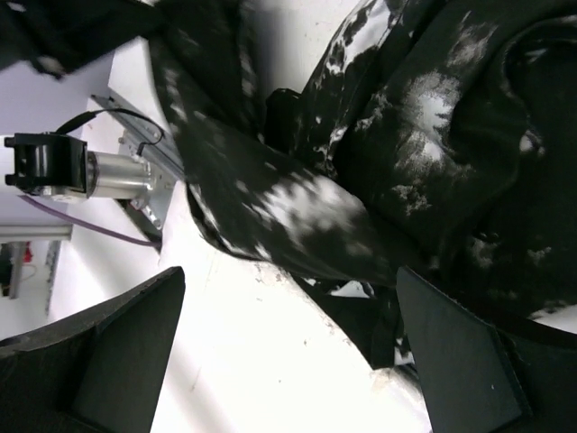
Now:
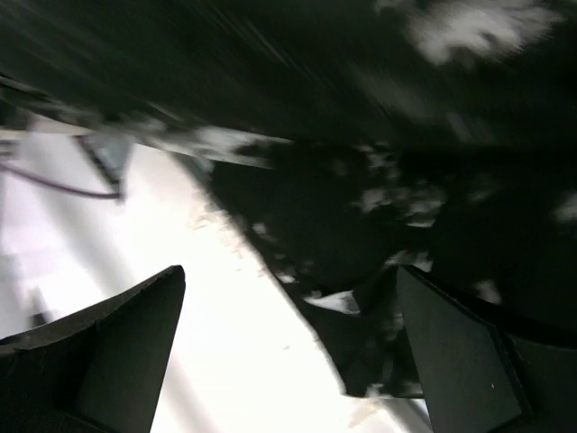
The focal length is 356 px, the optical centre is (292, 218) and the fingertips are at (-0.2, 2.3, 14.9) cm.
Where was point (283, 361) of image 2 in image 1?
[304, 349]
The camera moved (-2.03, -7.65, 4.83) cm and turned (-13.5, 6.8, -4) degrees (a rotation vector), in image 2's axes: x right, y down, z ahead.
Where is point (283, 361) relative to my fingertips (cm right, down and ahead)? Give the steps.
Same point in image 1: (304, 349)
Lens distortion: small
Corrected for the turn = (304, 349) rotated by (13.5, -6.8, 4) degrees = (256, 259)
Shift in y = 259 - 361 = -102 px
Pixels from centre = 259 - 218 = 41 px
Depth = (focal length * move down - pixels from centre * move ahead) / shift = (356 * (-7.65) - 41 * 4.83) / (-102) = (-2723.4 - 198.03) / (-102) = -2921.43 / (-102) = 28.6 cm
Right of the camera = (x - centre x) * depth / focal length = (283 - 292) * 28.6 / 356 = -0.7 cm
Down from the camera = (y - centre y) * depth / focal length = (361 - 218) * 28.6 / 356 = 11.5 cm
From the fingertips = (right, down, depth) - fingertips = (-0.7, 11.5, 28.6) - (-0.2, 2.3, 14.9) = (-0.5, 9.2, 13.7) cm
Would closing now pinch that exact spot? no
